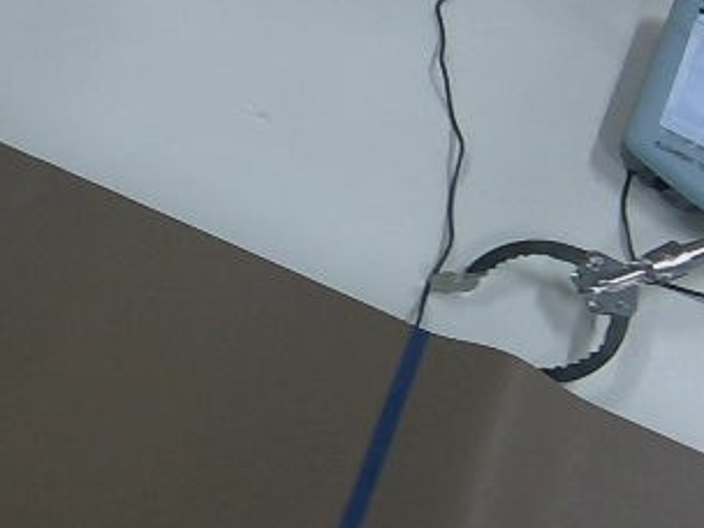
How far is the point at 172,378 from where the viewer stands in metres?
0.544

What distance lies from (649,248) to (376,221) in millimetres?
212

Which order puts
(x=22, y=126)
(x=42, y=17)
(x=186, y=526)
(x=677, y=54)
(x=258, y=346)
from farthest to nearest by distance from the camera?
(x=677, y=54) → (x=42, y=17) → (x=22, y=126) → (x=258, y=346) → (x=186, y=526)

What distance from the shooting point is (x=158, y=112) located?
0.775m

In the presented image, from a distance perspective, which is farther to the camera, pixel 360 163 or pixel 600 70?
pixel 600 70

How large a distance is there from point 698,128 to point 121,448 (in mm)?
558

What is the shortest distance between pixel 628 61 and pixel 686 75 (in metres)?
0.058

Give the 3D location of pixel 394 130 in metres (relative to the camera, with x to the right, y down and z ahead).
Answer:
(0.032, -0.102, 0.830)

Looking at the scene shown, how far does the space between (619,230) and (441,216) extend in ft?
0.464

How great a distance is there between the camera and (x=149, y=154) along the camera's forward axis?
75.1 centimetres

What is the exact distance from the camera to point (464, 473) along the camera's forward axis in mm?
560

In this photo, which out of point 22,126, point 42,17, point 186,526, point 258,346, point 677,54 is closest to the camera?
point 186,526

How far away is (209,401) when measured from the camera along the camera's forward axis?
0.542 m

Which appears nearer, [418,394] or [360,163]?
[418,394]

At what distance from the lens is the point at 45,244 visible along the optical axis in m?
0.565

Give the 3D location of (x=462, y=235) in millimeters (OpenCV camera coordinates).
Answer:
(78, -21, 790)

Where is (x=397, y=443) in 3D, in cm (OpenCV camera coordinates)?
(2.3, 9.2, 55.9)

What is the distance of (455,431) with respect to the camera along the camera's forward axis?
1.879ft

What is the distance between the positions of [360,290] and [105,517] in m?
0.289

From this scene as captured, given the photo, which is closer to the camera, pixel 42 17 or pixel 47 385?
pixel 47 385

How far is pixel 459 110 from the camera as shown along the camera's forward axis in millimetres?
861

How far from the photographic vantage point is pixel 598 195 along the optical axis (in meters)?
0.850

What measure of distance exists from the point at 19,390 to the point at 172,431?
78mm
